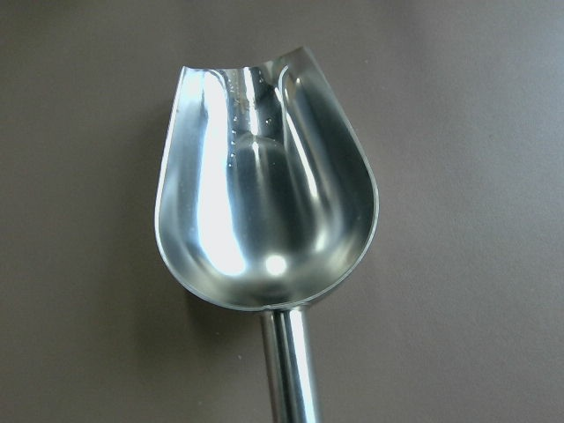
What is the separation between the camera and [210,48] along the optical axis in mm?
242

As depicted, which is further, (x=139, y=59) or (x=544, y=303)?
(x=139, y=59)

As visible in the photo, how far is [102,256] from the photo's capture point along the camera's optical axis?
21.4cm

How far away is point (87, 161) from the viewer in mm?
229

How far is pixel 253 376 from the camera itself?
195 mm

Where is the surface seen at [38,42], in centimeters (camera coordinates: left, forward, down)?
(15.2, 25.2, -10.4)

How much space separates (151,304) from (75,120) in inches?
4.61

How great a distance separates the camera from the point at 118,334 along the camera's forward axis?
204 mm

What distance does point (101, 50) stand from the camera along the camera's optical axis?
24.7cm

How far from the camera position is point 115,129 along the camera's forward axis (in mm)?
233

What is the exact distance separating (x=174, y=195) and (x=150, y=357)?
8.4 cm

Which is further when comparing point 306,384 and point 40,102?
point 40,102

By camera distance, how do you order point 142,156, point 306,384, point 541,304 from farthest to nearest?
1. point 142,156
2. point 541,304
3. point 306,384

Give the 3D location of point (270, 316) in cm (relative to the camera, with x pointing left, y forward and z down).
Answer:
(0.5, 16.7, 4.4)

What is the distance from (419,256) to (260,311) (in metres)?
0.090

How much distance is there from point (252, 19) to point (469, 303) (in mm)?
199

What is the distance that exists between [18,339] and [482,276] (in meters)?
0.235

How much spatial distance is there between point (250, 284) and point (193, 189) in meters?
0.050

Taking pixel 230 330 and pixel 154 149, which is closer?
pixel 230 330

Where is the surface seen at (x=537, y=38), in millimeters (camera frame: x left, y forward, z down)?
(-144, 231, -98)

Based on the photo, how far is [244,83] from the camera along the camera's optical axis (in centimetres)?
21.5

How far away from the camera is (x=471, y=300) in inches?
7.76

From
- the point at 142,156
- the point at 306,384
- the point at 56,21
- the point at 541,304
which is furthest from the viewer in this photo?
the point at 56,21
